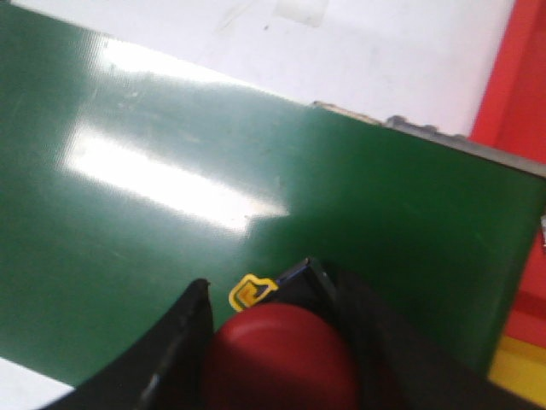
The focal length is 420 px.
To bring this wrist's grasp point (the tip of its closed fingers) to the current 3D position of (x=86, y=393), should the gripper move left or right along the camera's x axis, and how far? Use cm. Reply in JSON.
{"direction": "left", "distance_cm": 3.1}

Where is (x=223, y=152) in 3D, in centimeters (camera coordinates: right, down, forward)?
(-2.4, -2.0, 19.0)

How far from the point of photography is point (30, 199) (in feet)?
0.635

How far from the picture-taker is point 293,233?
18.6 centimetres

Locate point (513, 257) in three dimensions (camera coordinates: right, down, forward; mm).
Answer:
(101, 26, 179)

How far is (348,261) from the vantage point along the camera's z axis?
0.183 m

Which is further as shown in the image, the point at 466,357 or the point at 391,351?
the point at 466,357

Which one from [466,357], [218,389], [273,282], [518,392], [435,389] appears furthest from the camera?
[518,392]

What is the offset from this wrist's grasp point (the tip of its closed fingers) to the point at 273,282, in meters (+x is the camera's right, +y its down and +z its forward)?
(-0.001, -0.002, 0.029)

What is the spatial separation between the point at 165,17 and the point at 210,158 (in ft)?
0.417

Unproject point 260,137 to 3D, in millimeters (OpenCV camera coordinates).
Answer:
(-7, -27, 189)

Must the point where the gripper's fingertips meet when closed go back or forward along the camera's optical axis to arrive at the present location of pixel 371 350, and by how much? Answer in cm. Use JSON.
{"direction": "back", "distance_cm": 3.2}

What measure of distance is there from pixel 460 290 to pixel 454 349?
0.97 inches

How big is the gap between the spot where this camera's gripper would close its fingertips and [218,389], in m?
0.030

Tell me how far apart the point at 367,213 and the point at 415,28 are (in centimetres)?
14.4

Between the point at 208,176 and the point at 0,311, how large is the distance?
0.368 ft

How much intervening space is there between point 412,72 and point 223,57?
4.62 inches

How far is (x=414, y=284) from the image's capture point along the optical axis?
0.593 ft

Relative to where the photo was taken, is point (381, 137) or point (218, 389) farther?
point (381, 137)

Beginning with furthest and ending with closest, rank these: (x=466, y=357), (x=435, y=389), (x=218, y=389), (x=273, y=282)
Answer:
1. (x=466, y=357)
2. (x=273, y=282)
3. (x=218, y=389)
4. (x=435, y=389)

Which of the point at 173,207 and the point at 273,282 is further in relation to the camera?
the point at 173,207

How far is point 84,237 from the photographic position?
0.191 meters

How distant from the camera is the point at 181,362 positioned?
0.267 ft

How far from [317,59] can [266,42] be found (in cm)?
3.3

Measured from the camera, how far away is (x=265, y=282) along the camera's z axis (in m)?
0.156

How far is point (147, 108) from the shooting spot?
0.193 metres

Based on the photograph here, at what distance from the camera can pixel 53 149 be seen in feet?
0.638
